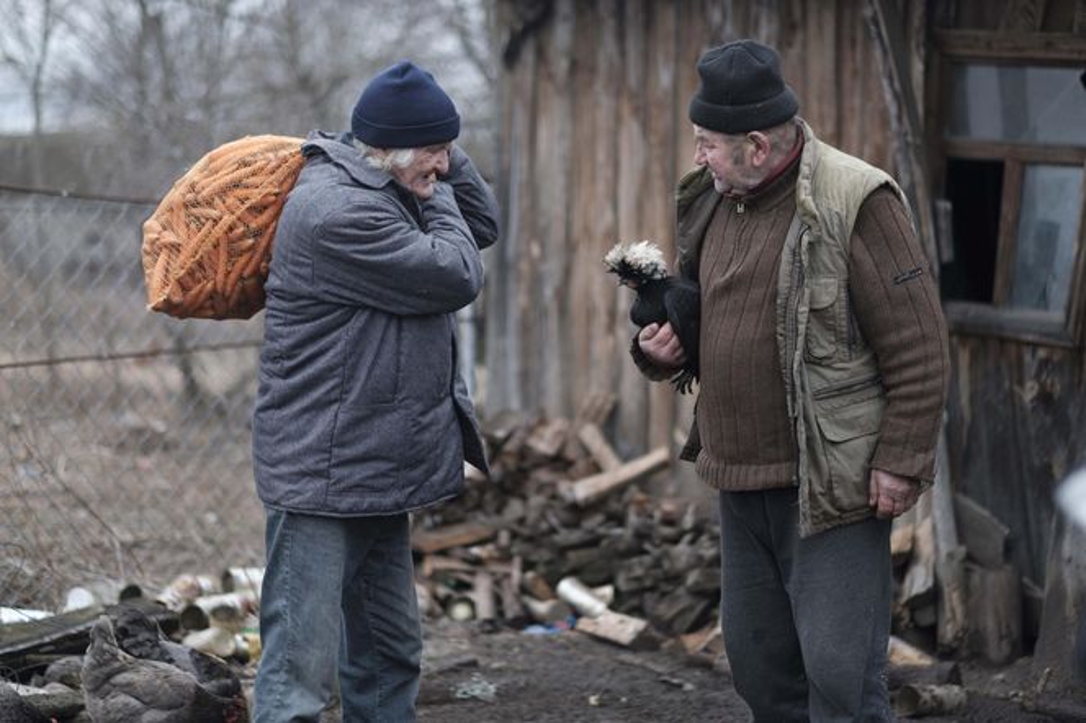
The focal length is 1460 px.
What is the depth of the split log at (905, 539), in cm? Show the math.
Opposite edges: (905, 513), (901, 564)
Physical size ≈ 22.3 cm
Size in the image = sqrt((905 - 901)^2 + (564 - 513)^2) = 51 px
Depth = focal length * physical size / size in the image = 1460 * 22.3 / 51 = 638.4 cm
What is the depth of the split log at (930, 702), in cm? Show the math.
Opposite edges: (892, 700), (967, 700)
Physical size ≈ 26.6 cm
Size in the image = 967 - 892 = 75 px
Depth = focal length * physical size / size in the image = 1460 * 26.6 / 75 = 517.8 cm
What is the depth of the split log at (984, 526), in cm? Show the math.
Opposite edges: (956, 493), (1006, 563)
Physical size ≈ 36.6 cm
Size in the image = sqrt((1006 - 956)^2 + (563 - 493)^2) = 86 px
Depth = focal length * physical size / size in the image = 1460 * 36.6 / 86 = 621.3 cm
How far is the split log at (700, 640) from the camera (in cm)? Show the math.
Opposite edges: (682, 647), (721, 632)
Physical size ≈ 18.2 cm
Size in the image = sqrt((721 - 682)^2 + (647 - 632)^2) = 42 px
Depth = focal length * physical size / size in the image = 1460 * 18.2 / 42 = 632.7 cm
